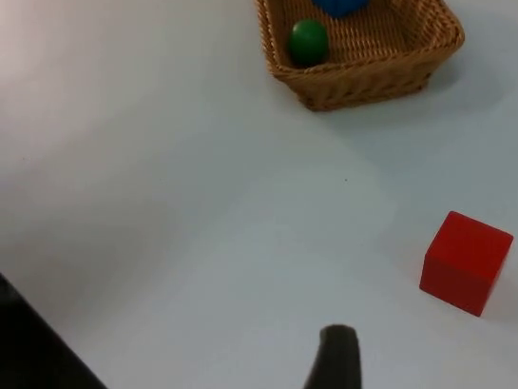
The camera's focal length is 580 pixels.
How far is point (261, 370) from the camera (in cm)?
41.5
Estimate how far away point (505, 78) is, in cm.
61.8
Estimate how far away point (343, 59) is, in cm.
63.1
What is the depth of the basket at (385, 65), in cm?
56.0
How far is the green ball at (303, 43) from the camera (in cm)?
60.9
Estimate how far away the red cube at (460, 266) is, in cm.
43.7
